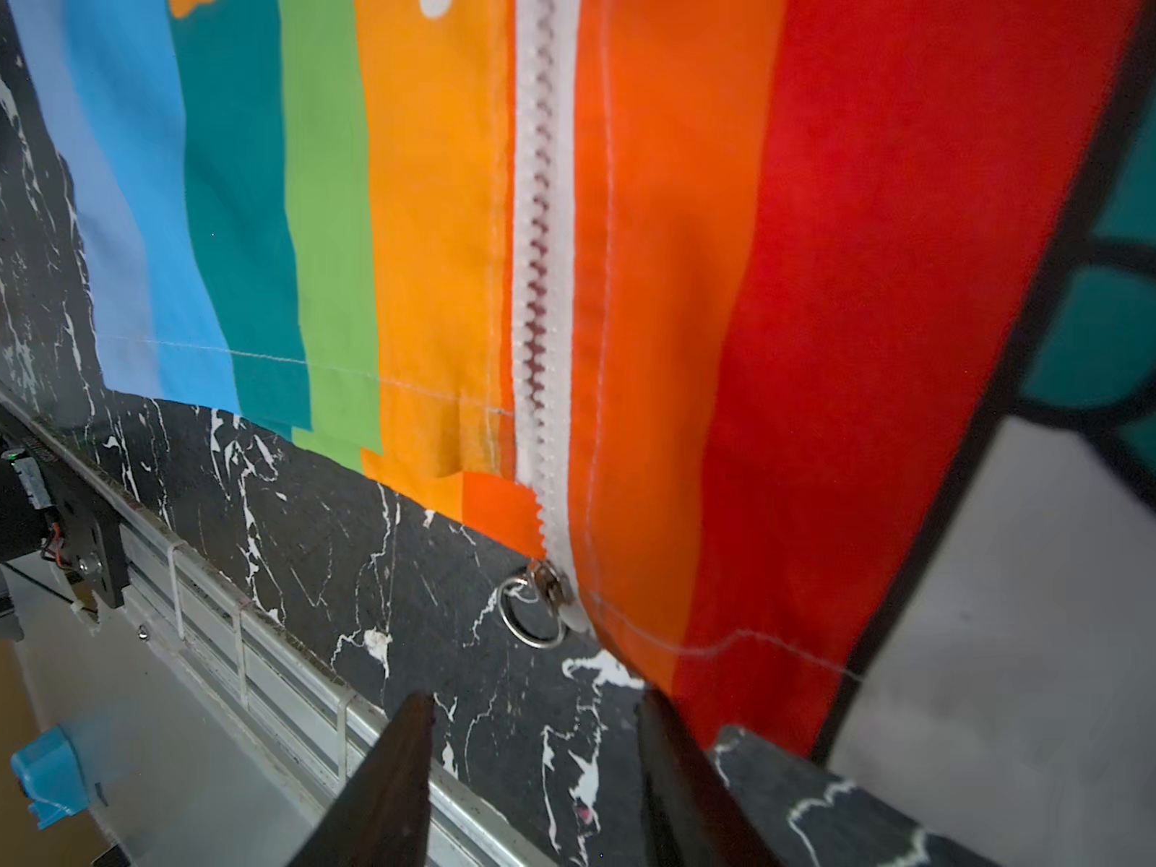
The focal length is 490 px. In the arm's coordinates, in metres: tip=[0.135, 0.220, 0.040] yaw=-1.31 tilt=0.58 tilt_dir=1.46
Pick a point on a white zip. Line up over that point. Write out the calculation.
White zip: at (535, 293)
Spot straight below the gripper: (596, 640)
Error right in the picture: about -0.013 m
Error up in the picture: about 0.075 m
Picture right, in the arm's axes = (cos(yaw), sin(yaw)) = (cos(-1.31), sin(-1.31)) = (0.258, -0.966)
Picture up, in the arm's axes = (-sin(yaw), cos(yaw)) = (0.966, 0.258)
Move = error right * picture right + error up * picture up = -0.013 * (0.258, -0.966) + 0.075 * (0.966, 0.258) = (0.069, 0.032) m
New position = tip + move = (0.135, 0.220) + (0.069, 0.032) = (0.204, 0.252) m
Distance to move = sqrt(0.069^2 + 0.032^2) = 0.076 m
Lined up already (within 0.02 m)? 0.076 >= 0.02, so no
